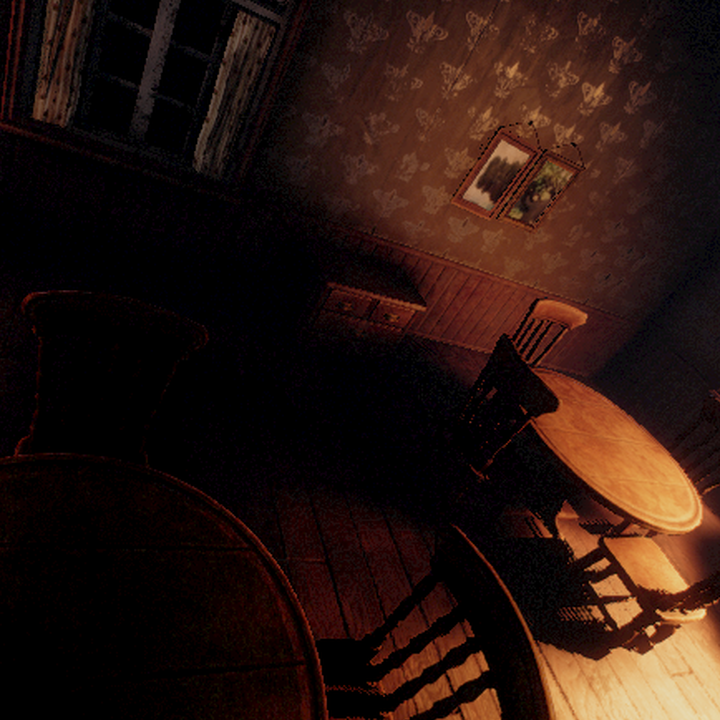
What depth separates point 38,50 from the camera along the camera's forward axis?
2980 mm

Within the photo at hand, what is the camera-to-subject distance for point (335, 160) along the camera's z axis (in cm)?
404

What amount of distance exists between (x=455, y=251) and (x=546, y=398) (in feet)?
7.95

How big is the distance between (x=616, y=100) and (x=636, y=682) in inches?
165

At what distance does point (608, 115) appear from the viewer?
456 cm

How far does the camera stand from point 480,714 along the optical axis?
2.65 metres

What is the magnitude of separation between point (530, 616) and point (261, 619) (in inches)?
90.1

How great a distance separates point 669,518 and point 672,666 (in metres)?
1.05

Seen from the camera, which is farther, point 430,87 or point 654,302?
point 654,302

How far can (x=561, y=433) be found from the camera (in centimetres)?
353

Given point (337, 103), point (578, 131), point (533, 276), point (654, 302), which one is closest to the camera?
point (337, 103)

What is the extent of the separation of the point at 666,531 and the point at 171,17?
4233mm

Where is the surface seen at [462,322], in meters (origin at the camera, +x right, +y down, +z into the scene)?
(1.03, -0.39, 5.61)

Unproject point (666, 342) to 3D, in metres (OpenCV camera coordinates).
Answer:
(3.45, -0.21, 6.41)

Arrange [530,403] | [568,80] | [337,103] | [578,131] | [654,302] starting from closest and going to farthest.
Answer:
[530,403]
[337,103]
[568,80]
[578,131]
[654,302]

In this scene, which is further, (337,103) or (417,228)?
(417,228)

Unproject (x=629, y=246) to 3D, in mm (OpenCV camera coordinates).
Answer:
(2705, -1161, 5673)

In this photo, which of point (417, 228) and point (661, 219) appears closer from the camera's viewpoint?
point (417, 228)

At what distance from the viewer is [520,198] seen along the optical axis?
4807 millimetres

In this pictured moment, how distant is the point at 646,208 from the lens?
5389 millimetres

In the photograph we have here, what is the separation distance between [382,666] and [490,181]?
12.7 feet

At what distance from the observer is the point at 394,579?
9.85 feet

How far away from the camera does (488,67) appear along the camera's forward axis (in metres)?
3.96
